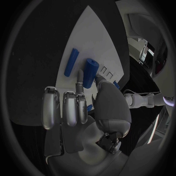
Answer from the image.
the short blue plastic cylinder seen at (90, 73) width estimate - 29 millimeters
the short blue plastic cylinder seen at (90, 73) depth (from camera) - 111 millimeters
